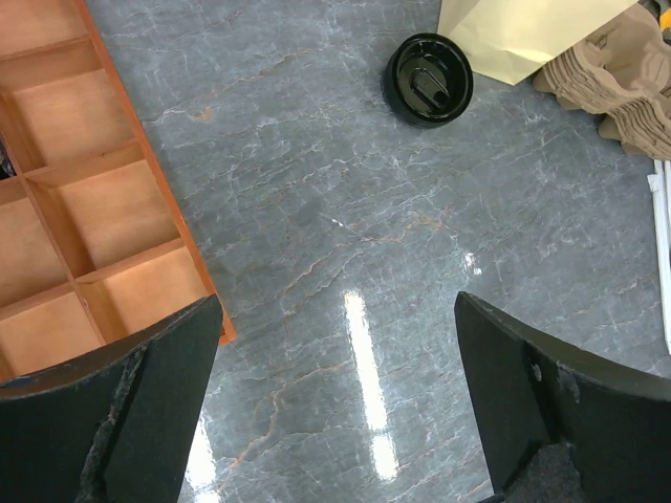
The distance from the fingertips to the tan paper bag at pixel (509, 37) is 0.373 m.
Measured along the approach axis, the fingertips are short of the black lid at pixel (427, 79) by 0.325 m.
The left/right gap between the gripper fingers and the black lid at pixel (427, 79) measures 0.091 m to the right.
